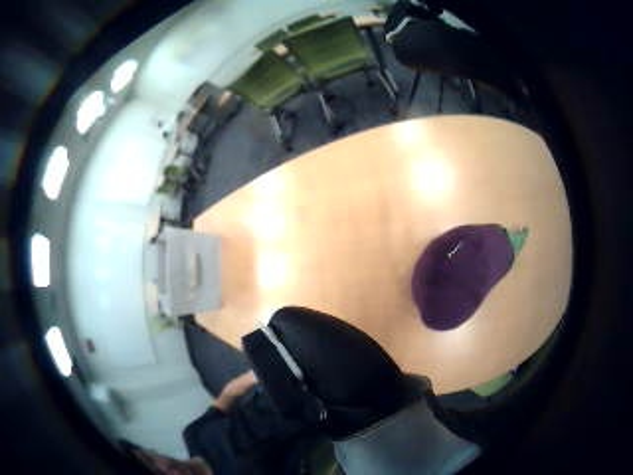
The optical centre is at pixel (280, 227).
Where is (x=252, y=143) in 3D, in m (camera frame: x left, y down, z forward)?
(0.340, -0.985, 1.643)

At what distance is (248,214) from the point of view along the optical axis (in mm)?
376

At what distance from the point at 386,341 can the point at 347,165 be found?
0.290 m

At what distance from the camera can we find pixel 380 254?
0.636 feet

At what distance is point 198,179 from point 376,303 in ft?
9.126

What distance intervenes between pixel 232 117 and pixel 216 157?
0.771 metres

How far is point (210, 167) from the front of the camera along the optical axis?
2185 mm

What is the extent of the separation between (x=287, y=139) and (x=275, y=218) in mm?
1284

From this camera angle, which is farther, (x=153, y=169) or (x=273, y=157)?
(x=153, y=169)

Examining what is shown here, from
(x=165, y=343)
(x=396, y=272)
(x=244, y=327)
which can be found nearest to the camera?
(x=396, y=272)

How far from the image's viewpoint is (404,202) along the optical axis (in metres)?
0.179

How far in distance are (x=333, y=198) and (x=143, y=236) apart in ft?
9.763

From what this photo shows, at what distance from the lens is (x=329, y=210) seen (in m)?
0.250

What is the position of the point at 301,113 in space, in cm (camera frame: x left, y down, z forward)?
(-19.8, -110.2, 126.3)

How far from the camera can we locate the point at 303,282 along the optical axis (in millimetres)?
265

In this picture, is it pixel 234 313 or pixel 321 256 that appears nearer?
pixel 321 256

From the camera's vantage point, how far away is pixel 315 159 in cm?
27.4

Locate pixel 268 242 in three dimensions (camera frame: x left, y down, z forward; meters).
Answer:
(0.028, 0.033, 0.326)

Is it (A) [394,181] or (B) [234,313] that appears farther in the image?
(B) [234,313]

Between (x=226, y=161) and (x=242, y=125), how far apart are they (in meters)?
0.570

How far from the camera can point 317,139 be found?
1126 millimetres

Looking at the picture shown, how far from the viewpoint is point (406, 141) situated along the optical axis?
0.177 meters

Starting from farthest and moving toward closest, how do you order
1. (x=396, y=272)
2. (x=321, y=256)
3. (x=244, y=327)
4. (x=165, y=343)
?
1. (x=165, y=343)
2. (x=244, y=327)
3. (x=321, y=256)
4. (x=396, y=272)
